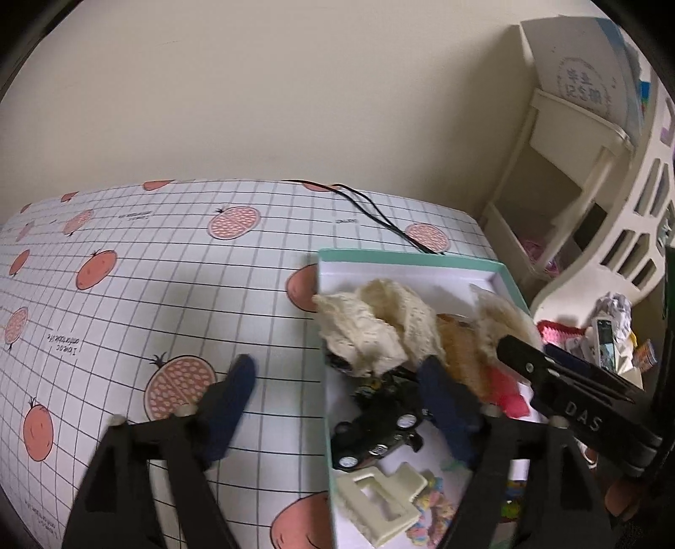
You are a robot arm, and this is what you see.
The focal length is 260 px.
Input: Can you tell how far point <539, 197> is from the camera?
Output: 41.9 centimeters
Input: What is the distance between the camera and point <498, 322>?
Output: 18.6 centimeters
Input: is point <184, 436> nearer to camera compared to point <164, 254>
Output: yes
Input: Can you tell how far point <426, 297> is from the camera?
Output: 25.7 centimeters
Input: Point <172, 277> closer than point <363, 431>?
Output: no
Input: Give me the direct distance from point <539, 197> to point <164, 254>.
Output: 69.3 centimeters
